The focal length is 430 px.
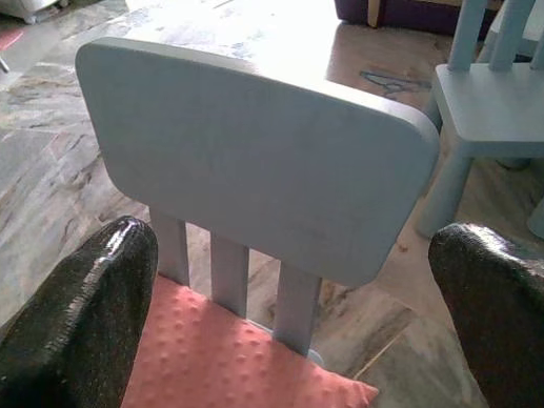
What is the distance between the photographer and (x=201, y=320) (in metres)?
0.488

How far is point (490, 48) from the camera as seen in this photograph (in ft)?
3.620

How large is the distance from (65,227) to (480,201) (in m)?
1.059

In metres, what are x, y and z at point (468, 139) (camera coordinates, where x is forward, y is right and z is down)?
(0.830, 0.377, -0.123)

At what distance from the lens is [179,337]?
0.468 m

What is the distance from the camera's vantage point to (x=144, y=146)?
0.432 metres

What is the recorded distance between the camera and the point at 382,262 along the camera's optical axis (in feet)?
1.214

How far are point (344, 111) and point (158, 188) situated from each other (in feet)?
0.757

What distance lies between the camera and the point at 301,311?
45.4 centimetres

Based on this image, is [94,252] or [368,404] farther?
[368,404]

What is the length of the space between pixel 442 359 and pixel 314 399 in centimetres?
51.4

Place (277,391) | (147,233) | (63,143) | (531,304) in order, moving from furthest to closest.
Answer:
(63,143), (277,391), (147,233), (531,304)

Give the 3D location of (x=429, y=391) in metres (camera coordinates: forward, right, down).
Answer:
(0.801, 0.294, 0.350)

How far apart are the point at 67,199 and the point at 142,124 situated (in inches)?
34.39

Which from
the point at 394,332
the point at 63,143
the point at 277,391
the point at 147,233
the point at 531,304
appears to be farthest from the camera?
the point at 63,143

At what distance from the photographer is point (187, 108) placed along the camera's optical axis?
0.380 meters

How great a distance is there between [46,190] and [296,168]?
3.500ft

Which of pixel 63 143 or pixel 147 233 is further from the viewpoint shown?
pixel 63 143

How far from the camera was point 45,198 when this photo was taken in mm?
1178

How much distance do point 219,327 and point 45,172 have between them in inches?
39.68

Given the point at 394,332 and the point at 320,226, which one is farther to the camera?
the point at 394,332

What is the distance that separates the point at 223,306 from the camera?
1.685ft

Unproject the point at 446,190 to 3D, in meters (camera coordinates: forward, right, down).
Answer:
(0.923, 0.373, -0.027)
